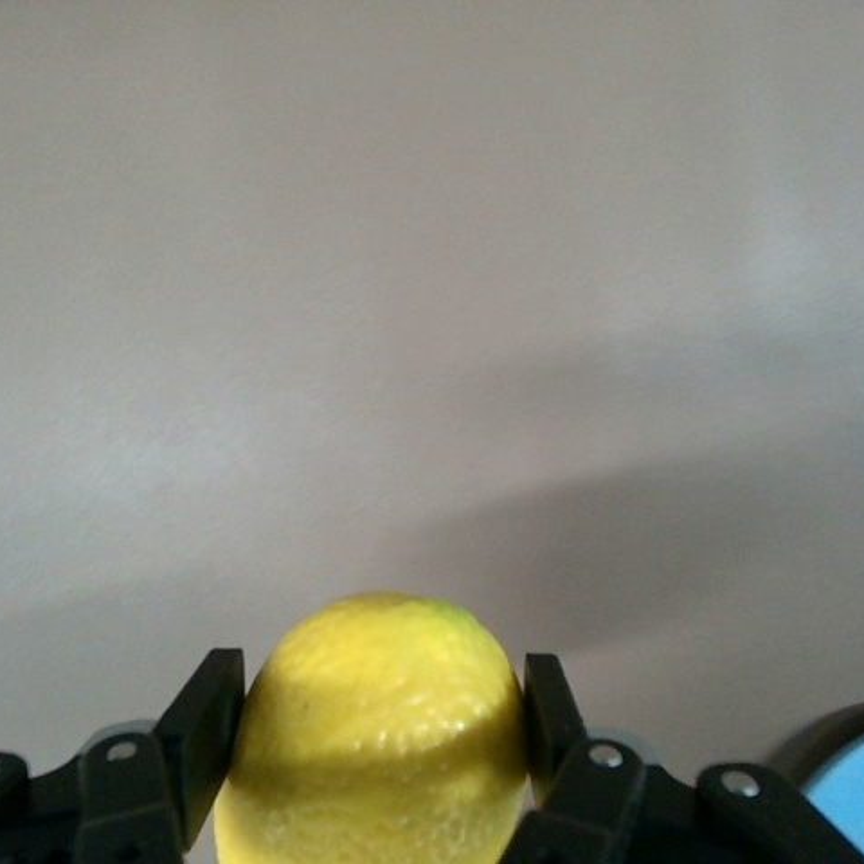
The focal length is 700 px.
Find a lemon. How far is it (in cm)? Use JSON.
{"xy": [378, 731], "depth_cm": 11.8}
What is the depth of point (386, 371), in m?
0.325
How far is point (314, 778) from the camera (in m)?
0.117
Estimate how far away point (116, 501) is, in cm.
32.5
